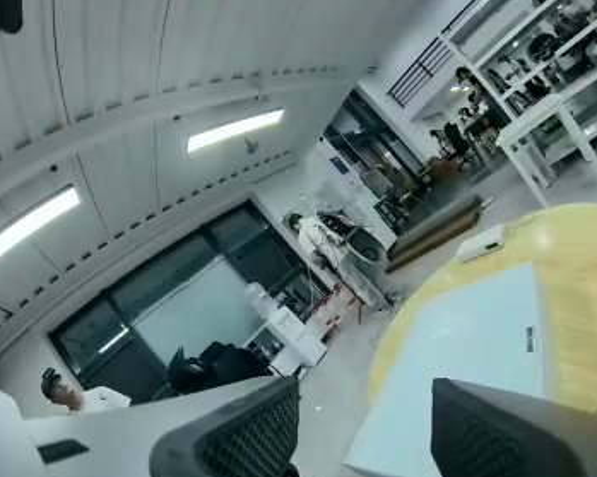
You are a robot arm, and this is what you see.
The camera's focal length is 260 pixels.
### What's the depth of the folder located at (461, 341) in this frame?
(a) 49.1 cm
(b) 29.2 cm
(b)

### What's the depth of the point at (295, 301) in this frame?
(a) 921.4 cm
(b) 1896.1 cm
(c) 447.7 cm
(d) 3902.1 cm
(c)

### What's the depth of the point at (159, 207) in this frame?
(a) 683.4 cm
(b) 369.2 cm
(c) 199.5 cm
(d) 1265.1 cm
(b)

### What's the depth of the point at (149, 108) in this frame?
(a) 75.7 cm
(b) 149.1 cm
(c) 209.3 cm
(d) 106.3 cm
(c)

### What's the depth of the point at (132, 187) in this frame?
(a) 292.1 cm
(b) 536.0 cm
(a)

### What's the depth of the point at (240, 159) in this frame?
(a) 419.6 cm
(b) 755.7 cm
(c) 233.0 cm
(a)

